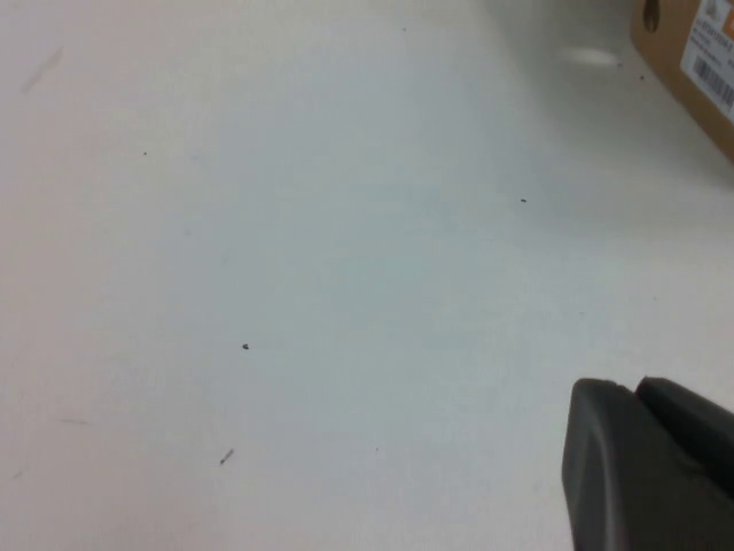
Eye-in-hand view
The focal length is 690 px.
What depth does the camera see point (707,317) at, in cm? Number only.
30.4
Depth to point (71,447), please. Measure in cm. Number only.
23.9
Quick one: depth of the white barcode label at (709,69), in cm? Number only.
41.5
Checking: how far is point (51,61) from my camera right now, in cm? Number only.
44.9
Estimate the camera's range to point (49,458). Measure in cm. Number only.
23.6
